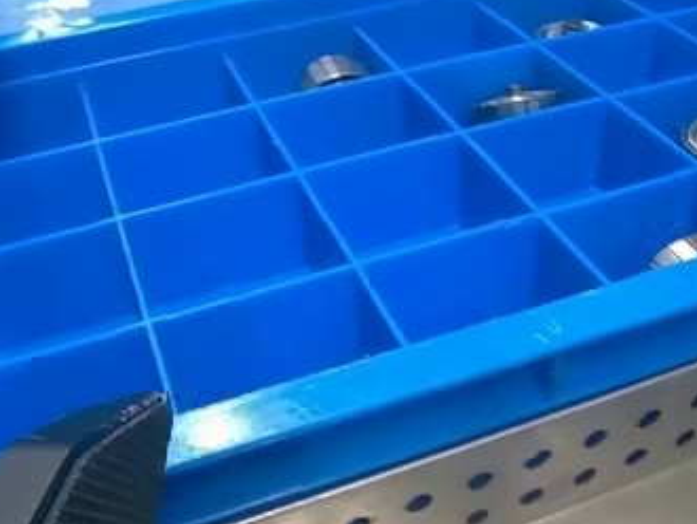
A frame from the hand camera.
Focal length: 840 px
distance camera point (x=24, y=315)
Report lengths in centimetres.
26 centimetres
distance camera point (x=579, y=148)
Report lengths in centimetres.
29 centimetres
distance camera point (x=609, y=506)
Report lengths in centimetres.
22 centimetres
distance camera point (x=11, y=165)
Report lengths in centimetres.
28 centimetres
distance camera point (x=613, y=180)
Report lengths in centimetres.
29 centimetres
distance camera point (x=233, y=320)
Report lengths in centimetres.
22 centimetres
